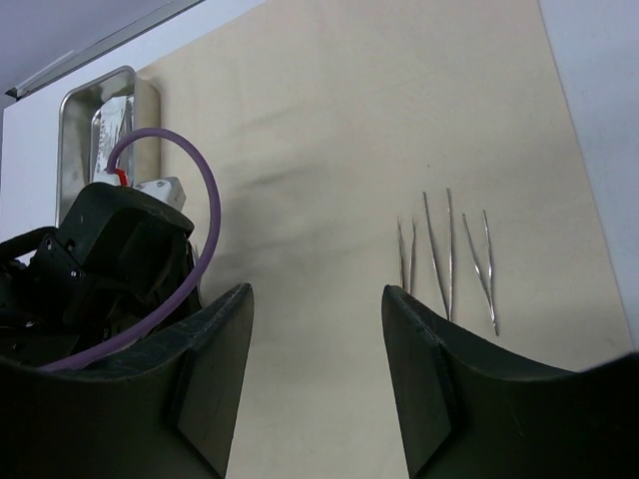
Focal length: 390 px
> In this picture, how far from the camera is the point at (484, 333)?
12.4 in or so.
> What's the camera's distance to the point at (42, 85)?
The camera is 27.4 in from the point at (42, 85).
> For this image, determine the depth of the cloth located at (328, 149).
15.7 in, roughly.
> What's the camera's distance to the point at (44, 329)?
Somewhere near 8.1 in.
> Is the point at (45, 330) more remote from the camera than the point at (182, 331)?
Yes.
